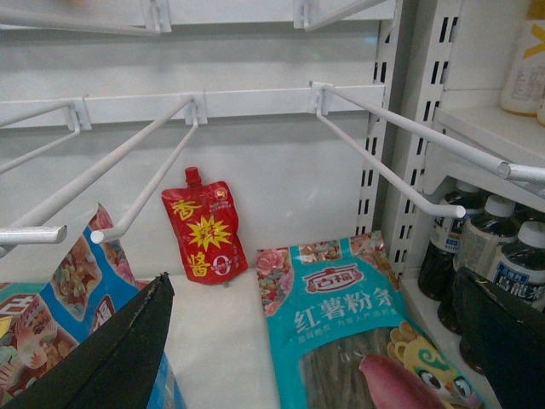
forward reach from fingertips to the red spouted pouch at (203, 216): 0.336 meters
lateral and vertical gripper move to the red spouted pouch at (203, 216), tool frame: 0.115 meters left / 0.178 meters down
